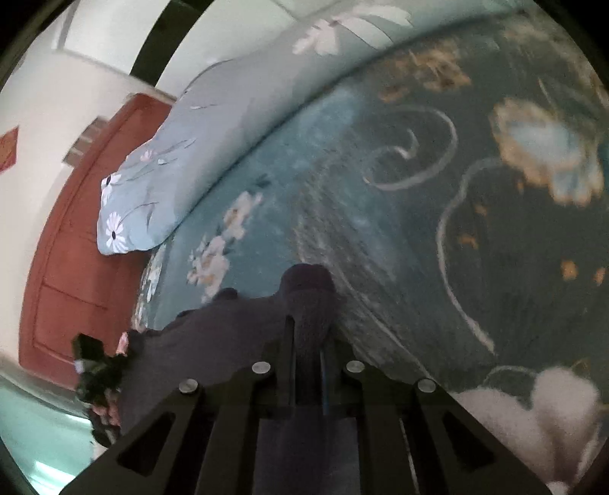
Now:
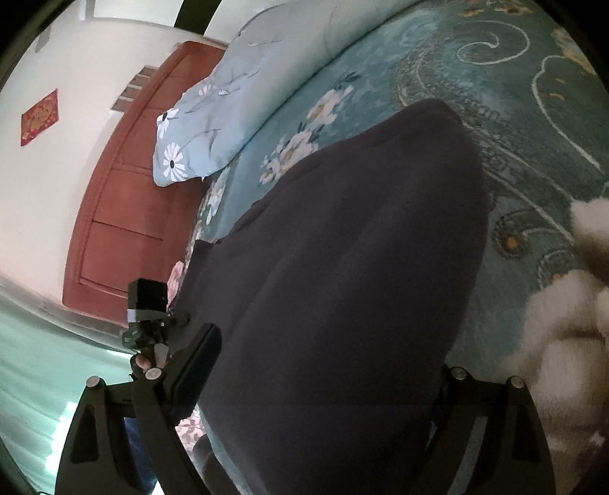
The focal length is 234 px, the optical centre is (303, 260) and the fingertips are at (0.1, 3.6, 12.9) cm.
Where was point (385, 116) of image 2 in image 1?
[279, 252]
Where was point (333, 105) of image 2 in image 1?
[243, 215]
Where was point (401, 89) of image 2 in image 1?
[298, 216]
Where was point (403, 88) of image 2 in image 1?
[300, 215]
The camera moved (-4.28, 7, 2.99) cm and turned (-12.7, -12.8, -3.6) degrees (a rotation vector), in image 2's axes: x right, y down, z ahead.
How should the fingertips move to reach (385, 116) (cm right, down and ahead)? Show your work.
In image 1: (279, 252)
Lens distortion: too large to triangulate
Depth by eye ≈ 15.9 cm
Right of the camera ≈ 6.8 cm
Down from the camera ≈ -12.1 cm
Offset = (right, down, depth) - fingertips = (6.8, -12.1, 15.9) - (0.1, 3.6, 12.9) = (6.7, -15.7, 3.0) cm
Between the fingers? no
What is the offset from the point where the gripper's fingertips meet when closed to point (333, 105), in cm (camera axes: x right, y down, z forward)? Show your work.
In image 1: (243, 215)
Lens distortion: too large to triangulate
Depth by eye ≈ 23.5 cm
Right of the camera ≈ 3.5 cm
Down from the camera ≈ -18.7 cm
Offset = (right, down, depth) - fingertips = (3.5, -18.7, 23.5) - (0.1, 3.6, 12.9) = (3.4, -22.3, 10.6) cm
Between the fingers? no
